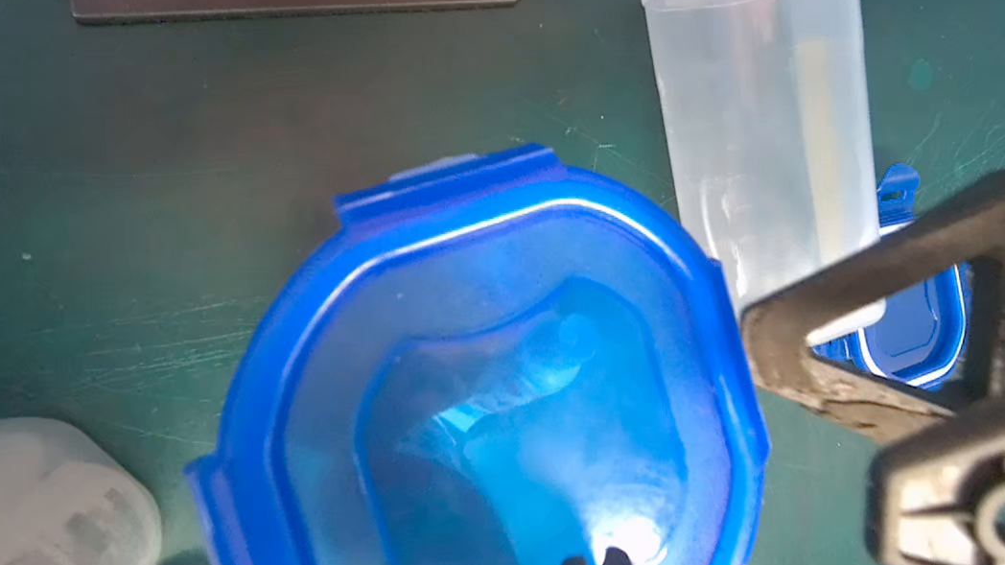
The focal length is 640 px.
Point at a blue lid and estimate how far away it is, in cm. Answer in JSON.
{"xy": [494, 407], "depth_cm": 9.3}
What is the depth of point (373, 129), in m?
0.227
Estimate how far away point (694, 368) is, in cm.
10.3
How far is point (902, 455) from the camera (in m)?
0.092
